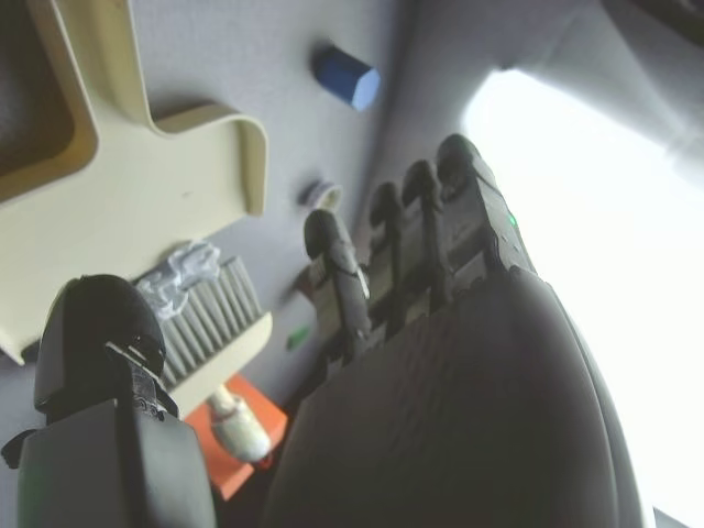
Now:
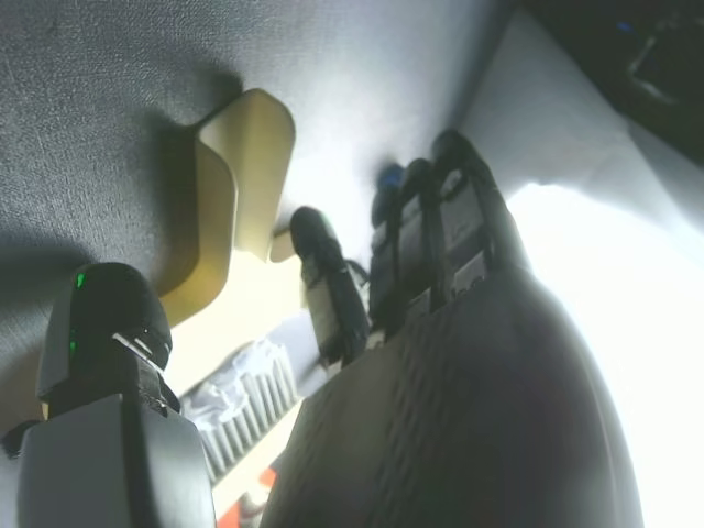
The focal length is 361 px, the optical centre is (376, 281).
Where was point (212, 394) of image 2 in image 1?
[148, 290]
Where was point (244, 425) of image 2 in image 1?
[202, 331]
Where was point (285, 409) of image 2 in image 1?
[249, 322]
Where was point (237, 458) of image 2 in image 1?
[197, 363]
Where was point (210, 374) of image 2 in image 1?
[146, 273]
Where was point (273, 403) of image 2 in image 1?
[234, 315]
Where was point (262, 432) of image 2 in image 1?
[224, 342]
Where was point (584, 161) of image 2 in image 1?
[547, 32]
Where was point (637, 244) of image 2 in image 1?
[608, 128]
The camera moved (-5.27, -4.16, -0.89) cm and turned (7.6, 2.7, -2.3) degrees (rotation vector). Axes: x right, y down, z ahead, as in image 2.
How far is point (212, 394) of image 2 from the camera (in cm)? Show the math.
In image 1: (148, 290)
Lens distortion: small
Corrected for the turn = (148, 290) rotated by (-7.6, -2.7, 2.3) degrees = (120, 329)
Disparity in x = 120 - 212 = -92 px
Pixels from centre = 120 - 376 = -256 px
Depth = (focal length * move right - pixels from centre * move ahead) / disparity = (361 * (-5.27) - (-256) * (-0.89)) / (-92) = (-1902.47 - 227.84) / (-92) = -2130.31 / (-92) = 23.2 cm
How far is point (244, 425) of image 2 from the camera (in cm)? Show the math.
In image 1: (202, 331)
Lens distortion: small
Corrected for the turn = (202, 331) rotated by (-7.6, -2.7, 2.3) degrees = (172, 375)
Disparity in x = 172 - 244 = -72 px
Pixels from centre = 172 - 376 = -204 px
Depth = (focal length * move right - pixels from centre * move ahead) / disparity = (361 * (-5.27) - (-204) * (-0.89)) / (-72) = (-1902.47 - 181.56) / (-72) = -2084.03 / (-72) = 28.9 cm
